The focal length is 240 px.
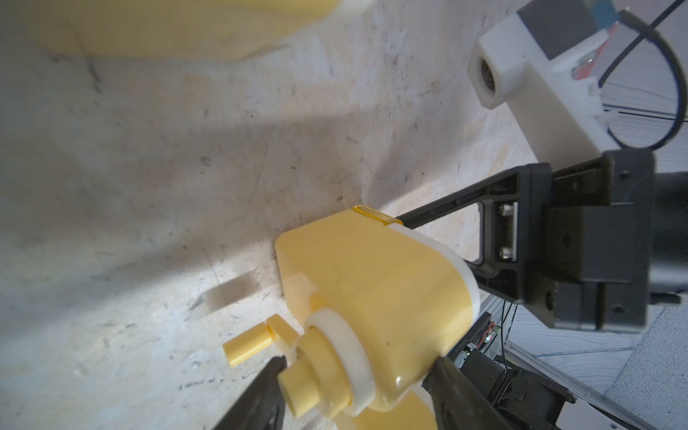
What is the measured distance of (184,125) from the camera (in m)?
0.084

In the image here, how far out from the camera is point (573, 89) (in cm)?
11.7

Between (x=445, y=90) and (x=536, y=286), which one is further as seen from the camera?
(x=445, y=90)

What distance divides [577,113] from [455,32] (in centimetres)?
9.0

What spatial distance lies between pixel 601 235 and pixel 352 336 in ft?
0.327

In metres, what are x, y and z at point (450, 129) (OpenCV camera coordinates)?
(0.081, -0.068, 0.191)

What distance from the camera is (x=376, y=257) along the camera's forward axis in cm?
9.9

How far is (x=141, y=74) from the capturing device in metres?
0.073

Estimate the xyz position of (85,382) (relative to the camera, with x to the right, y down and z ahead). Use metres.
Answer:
(-0.098, 0.056, 0.089)

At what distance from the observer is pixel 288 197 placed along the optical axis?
4.68 inches

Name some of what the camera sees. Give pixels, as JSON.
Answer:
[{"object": "translucent yellow tray", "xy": [375, 215]}]

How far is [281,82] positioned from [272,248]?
2.80 inches

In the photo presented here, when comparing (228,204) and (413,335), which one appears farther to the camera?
(228,204)

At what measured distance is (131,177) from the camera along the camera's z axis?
0.079m

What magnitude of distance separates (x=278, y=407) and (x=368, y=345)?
0.039 metres

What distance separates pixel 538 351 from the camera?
625 mm

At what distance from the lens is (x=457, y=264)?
0.095 meters

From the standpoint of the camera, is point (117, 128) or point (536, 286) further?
point (536, 286)
